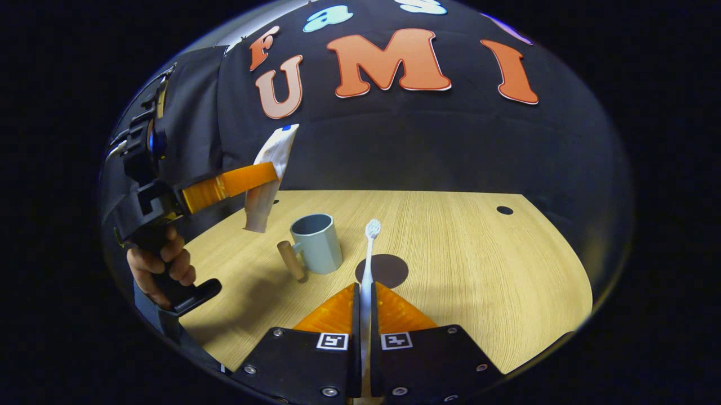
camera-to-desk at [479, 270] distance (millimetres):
239
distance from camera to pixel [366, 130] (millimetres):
539
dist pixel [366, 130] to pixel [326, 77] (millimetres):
283
